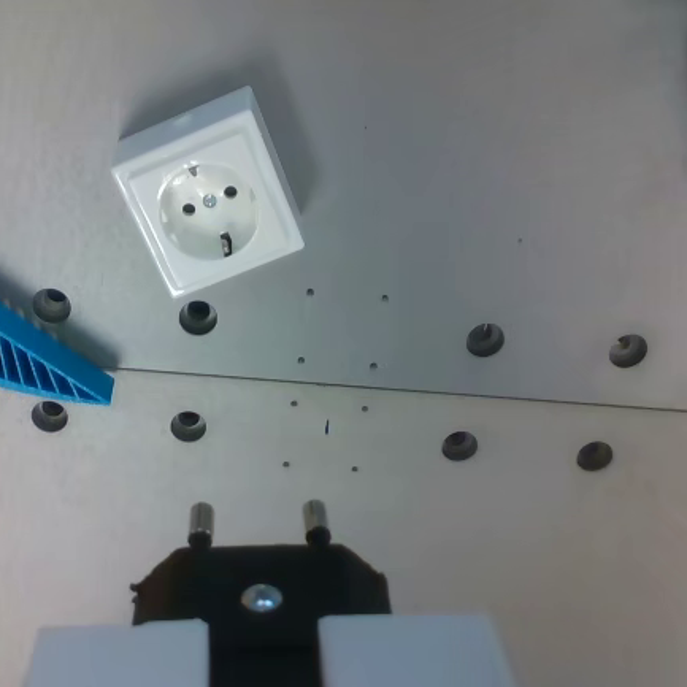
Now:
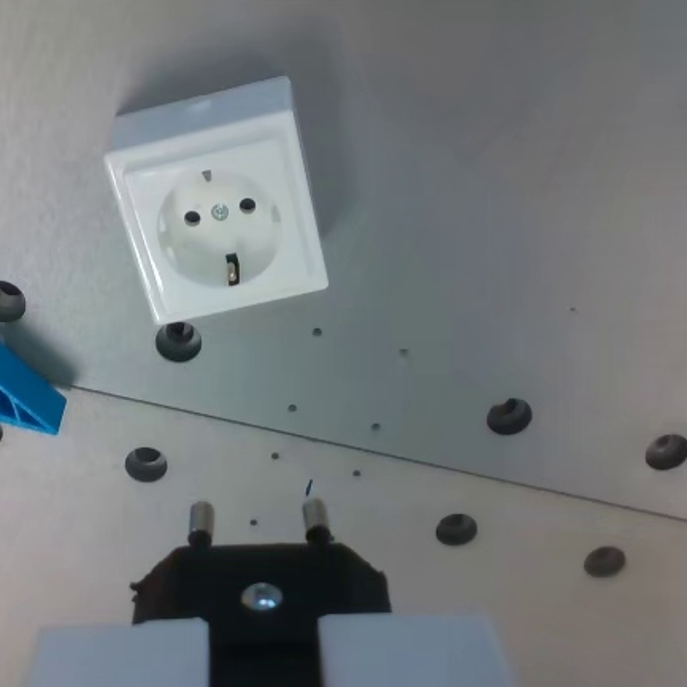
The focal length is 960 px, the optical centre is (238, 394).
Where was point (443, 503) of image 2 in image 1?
[444, 424]
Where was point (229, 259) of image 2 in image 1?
[222, 237]
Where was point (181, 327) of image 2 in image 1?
[199, 306]
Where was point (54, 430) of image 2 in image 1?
[107, 401]
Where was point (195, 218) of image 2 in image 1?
[191, 208]
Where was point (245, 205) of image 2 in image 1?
[228, 192]
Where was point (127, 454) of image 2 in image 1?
[171, 419]
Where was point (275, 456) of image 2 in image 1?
[294, 403]
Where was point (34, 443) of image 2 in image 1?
[93, 421]
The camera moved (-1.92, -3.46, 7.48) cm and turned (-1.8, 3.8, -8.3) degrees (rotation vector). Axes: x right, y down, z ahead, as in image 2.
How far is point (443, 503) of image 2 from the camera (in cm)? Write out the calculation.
Match in image 1: (444, 424)
Lens distortion: small
Corrected for the turn = (444, 424) rotated by (1.8, -3.8, 8.3) degrees = (374, 418)
Parallax in y = 418 - 503 = -85 px
Pixels from centre = 418 - 394 = 24 px
Depth = (focal length * move down - pixels from centre * move ahead) / parallax = (960 * (-3.46) - 24 * 7.48) / (-85) = (-3321.6 - 179.52) / (-85) = -3501.12 / (-85) = 41.2 cm
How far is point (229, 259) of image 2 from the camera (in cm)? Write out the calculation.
Match in image 1: (222, 237)
Lens distortion: small
Corrected for the turn = (222, 237) rotated by (1.8, -3.8, 8.3) degrees = (183, 200)
Parallax in y = 200 - 259 = -59 px
Pixels from centre = 200 - 394 = -194 px
Depth = (focal length * move down - pixels from centre * move ahead) / parallax = (960 * (-3.46) - (-194) * 7.48) / (-59) = (-3321.6 - (-1451.12)) / (-59) = -1870.48 / (-59) = 31.7 cm
